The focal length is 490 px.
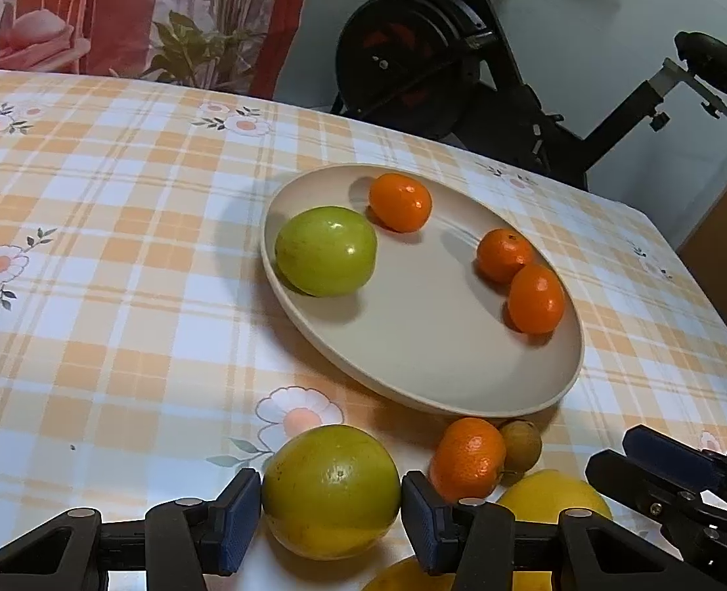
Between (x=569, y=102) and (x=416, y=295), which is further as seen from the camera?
(x=569, y=102)

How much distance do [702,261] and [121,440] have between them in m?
0.92

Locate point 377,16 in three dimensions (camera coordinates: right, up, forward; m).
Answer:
(0.053, 0.813, 1.262)

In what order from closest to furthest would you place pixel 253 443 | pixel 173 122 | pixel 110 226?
pixel 253 443 → pixel 110 226 → pixel 173 122

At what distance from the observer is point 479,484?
180 mm

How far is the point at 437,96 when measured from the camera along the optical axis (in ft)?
4.16

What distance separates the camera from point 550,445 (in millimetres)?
239

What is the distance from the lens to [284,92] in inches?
58.72

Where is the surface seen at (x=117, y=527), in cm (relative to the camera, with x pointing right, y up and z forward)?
(-5.2, -4.8, 8.6)

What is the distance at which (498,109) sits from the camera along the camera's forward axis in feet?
3.85

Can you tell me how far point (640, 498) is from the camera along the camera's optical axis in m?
0.17

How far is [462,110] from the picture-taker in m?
1.25

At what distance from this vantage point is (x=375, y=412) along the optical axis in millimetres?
218

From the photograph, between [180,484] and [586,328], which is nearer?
[180,484]

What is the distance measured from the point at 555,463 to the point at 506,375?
0.181ft

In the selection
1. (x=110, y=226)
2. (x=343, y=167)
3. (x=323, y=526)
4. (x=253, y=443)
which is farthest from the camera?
(x=343, y=167)

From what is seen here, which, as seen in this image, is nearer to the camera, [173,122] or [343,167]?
[343,167]

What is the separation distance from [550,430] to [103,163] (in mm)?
319

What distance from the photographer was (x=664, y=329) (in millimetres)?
381

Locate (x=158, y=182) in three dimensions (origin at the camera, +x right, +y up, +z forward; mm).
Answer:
(-127, 75, 288)

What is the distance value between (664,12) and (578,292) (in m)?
1.22

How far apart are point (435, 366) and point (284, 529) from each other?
13.3 cm

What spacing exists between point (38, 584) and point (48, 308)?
17.7 cm
